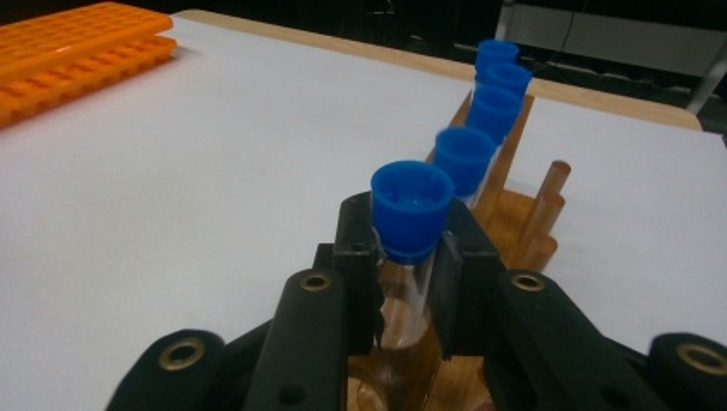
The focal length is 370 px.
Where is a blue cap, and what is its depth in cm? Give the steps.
Location: (412, 187)
Opposite edges: (412, 161), (412, 264)
Apparent size = 264 - 161 = 103 px
Actual size ≈ 2.3 cm
Depth = focal length * actual size / apparent size = 370 * 2.3 / 103 = 8.3 cm
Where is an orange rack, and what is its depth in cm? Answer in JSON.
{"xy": [71, 50], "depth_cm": 36.2}
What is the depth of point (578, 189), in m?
0.282
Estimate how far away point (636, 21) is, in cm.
133.9
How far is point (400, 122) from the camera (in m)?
0.353
